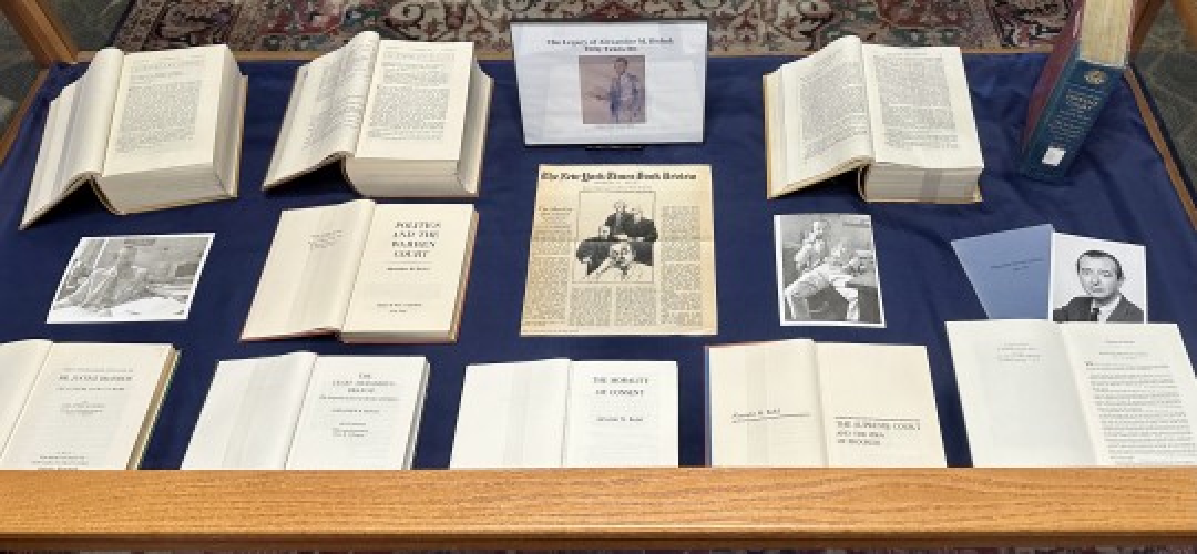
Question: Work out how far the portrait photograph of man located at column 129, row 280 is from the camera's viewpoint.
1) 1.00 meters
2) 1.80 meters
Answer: 2)

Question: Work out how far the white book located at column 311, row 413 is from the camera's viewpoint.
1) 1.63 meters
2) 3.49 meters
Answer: 1)

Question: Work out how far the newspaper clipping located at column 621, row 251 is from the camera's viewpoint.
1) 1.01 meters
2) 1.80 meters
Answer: 2)

